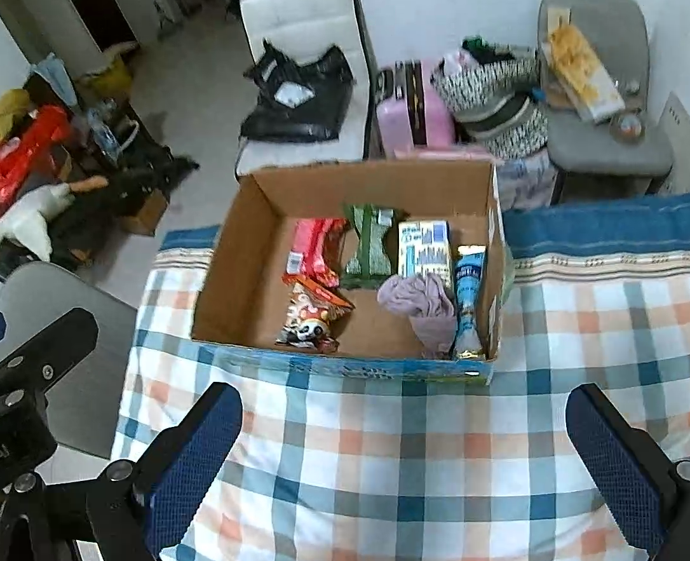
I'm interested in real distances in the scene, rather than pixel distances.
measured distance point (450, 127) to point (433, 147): 9.0 cm
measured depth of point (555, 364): 41.3 cm
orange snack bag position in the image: (310, 316)
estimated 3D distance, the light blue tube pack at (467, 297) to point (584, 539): 33.0 cm
